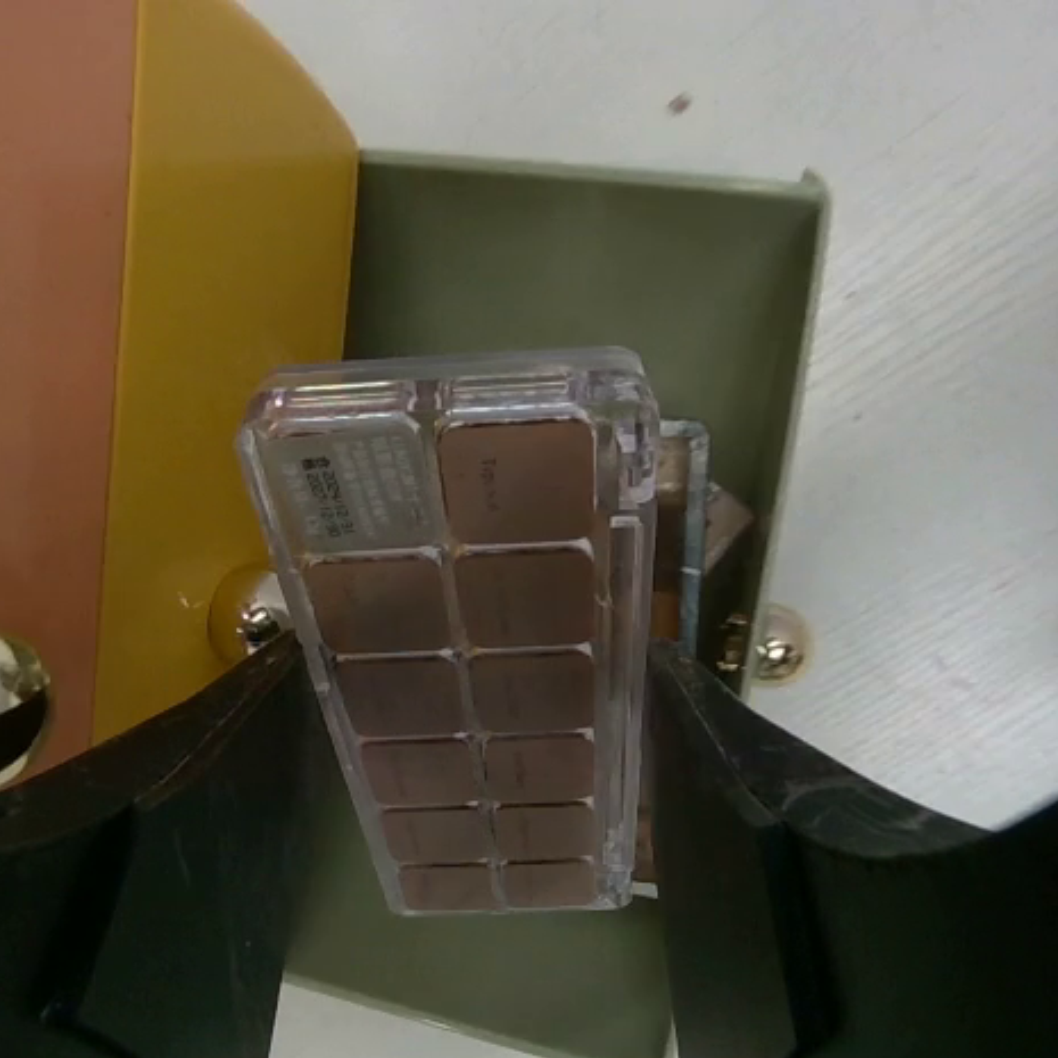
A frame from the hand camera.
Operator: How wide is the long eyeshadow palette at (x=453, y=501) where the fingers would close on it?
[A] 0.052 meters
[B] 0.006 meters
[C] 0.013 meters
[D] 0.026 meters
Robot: [A] 0.052 meters
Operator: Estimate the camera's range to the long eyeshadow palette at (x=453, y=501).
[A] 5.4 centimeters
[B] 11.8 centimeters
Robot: [B] 11.8 centimeters
